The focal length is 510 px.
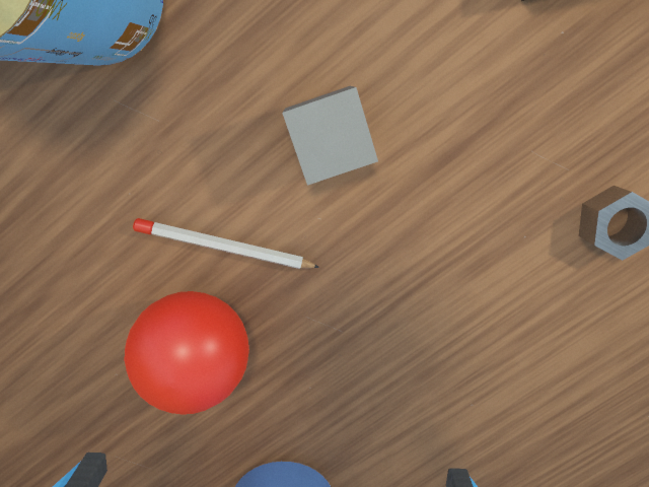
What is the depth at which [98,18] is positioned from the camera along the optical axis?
0.178 meters

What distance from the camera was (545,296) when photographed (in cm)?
29.6

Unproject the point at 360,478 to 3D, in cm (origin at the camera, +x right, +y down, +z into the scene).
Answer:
(2.3, 15.1, 33.1)

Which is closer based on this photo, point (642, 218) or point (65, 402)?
point (642, 218)

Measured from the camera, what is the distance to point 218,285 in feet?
0.941

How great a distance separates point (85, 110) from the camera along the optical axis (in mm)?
256

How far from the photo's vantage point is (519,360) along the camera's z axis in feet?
1.010

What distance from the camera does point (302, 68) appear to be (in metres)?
0.253

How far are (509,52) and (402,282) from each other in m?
0.131

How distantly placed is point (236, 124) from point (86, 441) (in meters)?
0.215

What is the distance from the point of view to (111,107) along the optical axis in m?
0.256

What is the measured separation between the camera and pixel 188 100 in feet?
0.840

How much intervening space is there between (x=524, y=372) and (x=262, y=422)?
0.533 ft

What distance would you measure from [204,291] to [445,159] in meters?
0.150

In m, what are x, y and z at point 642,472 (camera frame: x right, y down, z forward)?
(0.209, 0.150, 0.337)
